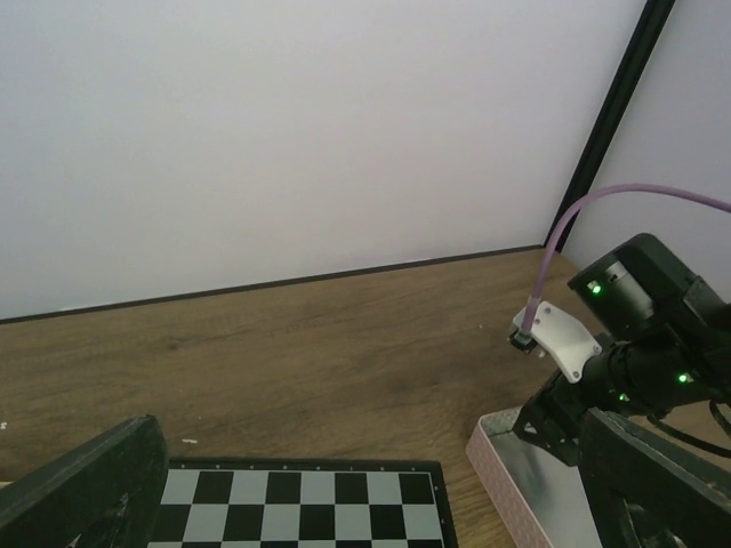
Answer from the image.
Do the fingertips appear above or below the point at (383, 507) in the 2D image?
Above.
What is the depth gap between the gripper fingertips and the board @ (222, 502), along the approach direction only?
20.2 cm.
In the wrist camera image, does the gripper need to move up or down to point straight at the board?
Down.
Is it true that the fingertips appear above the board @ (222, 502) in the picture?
Yes.
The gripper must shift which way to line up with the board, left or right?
Left.
